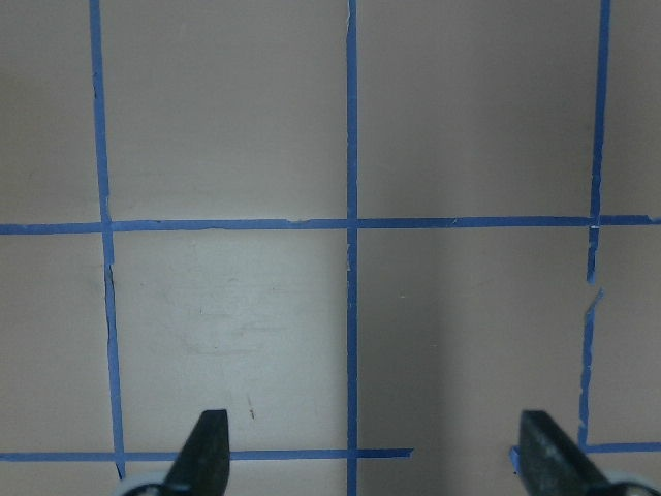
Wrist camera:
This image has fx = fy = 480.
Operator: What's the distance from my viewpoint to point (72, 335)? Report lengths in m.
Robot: 0.478 m.
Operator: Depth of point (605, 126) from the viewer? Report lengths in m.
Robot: 0.465 m.
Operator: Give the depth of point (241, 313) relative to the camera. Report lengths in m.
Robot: 0.479 m.
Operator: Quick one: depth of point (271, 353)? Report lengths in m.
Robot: 0.484 m.
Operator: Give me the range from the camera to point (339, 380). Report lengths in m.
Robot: 0.488 m.
